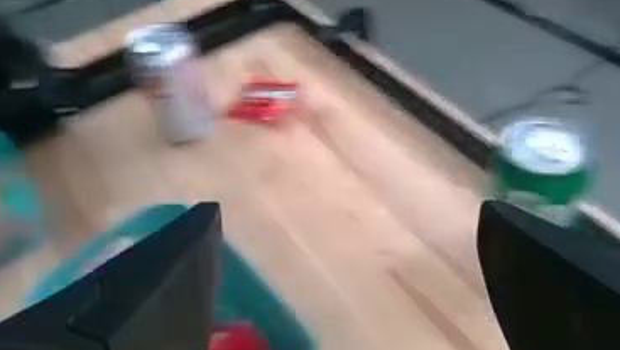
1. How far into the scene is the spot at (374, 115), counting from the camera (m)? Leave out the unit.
0.599
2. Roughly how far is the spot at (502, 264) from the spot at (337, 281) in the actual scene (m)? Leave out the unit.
0.379
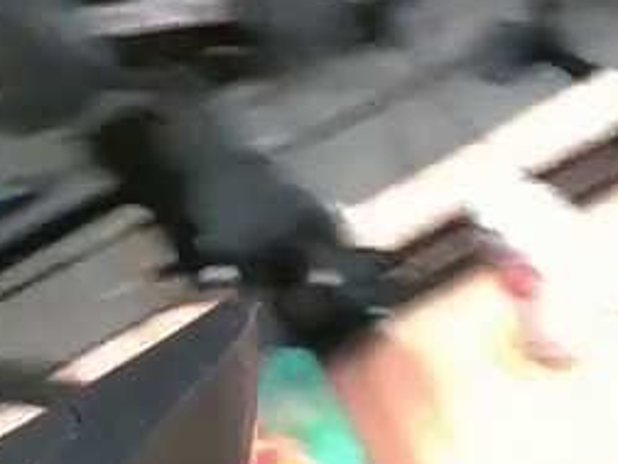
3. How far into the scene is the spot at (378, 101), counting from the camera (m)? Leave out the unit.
3.076
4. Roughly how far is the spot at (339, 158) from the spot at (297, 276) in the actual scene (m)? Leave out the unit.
2.196
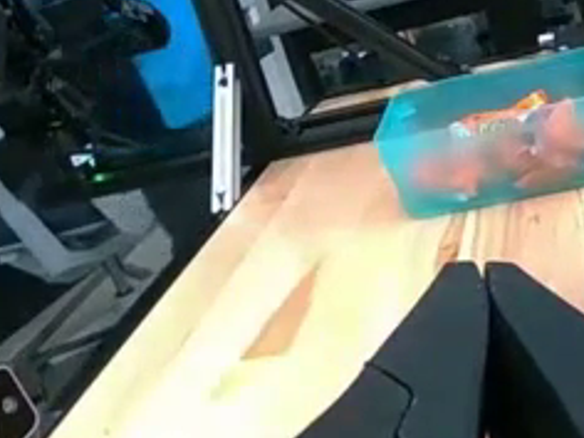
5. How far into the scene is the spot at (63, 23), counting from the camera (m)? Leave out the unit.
0.867
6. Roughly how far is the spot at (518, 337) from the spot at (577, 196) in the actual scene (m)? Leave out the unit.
0.488
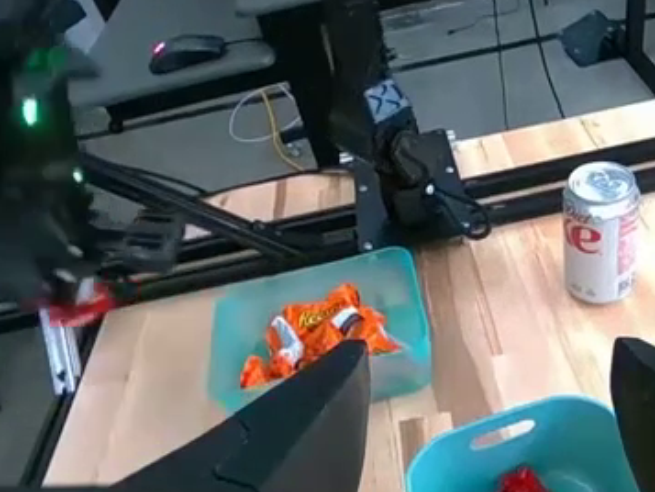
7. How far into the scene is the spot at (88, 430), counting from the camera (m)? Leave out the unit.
0.594
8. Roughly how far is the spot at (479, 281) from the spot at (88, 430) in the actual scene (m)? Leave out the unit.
0.393
